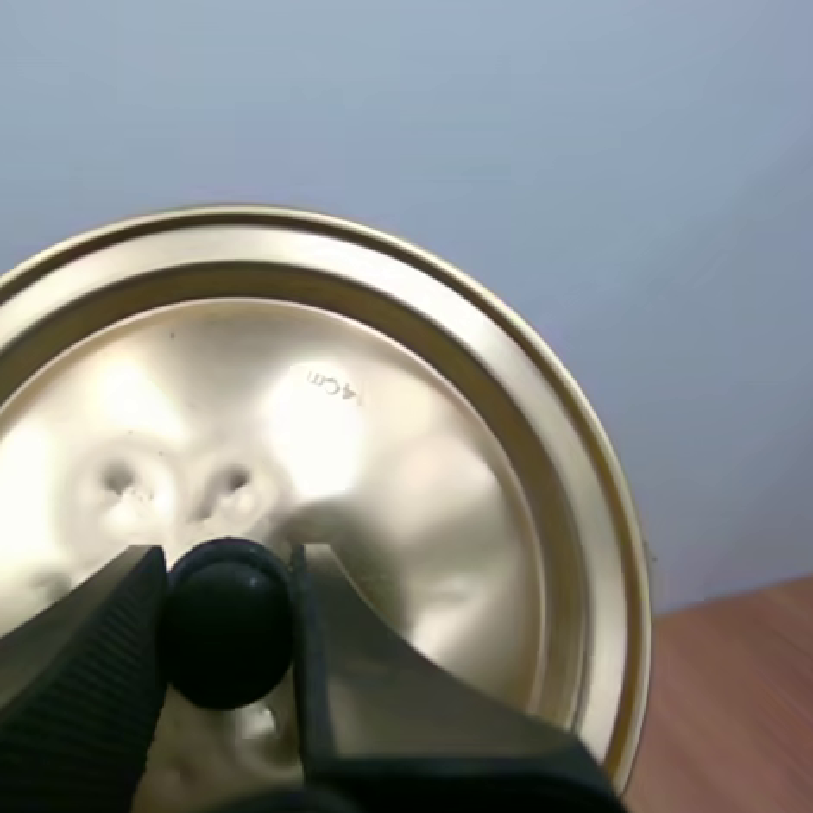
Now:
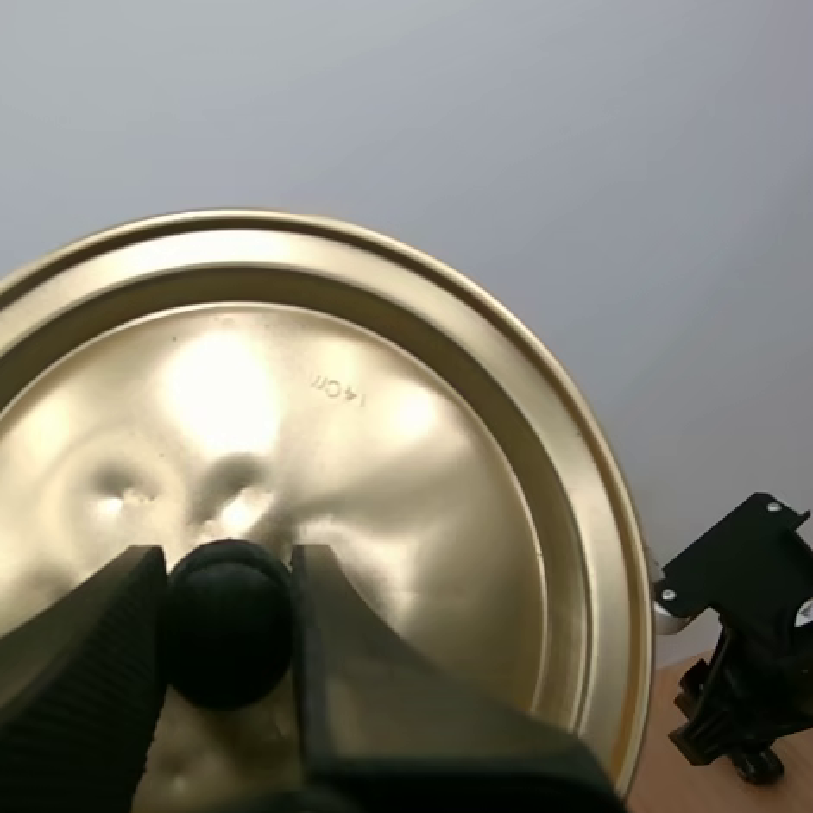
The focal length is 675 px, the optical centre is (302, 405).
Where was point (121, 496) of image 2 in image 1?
moved
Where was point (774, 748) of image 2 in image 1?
hidden
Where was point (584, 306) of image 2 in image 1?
hidden
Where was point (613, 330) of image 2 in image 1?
hidden
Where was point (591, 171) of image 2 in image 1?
[516, 159]
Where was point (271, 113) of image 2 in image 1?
out of view
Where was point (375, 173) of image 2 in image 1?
[285, 75]
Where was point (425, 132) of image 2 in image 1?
[358, 45]
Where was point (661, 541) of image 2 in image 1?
hidden
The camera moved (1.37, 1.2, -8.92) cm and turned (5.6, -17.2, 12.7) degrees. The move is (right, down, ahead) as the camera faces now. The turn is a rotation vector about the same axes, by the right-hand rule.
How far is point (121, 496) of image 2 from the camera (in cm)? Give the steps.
In image 1: it moved, so can't triangulate
Depth ≈ 14.8 cm
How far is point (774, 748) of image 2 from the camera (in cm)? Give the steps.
In image 1: hidden, so can't triangulate
Depth ≈ 50.6 cm
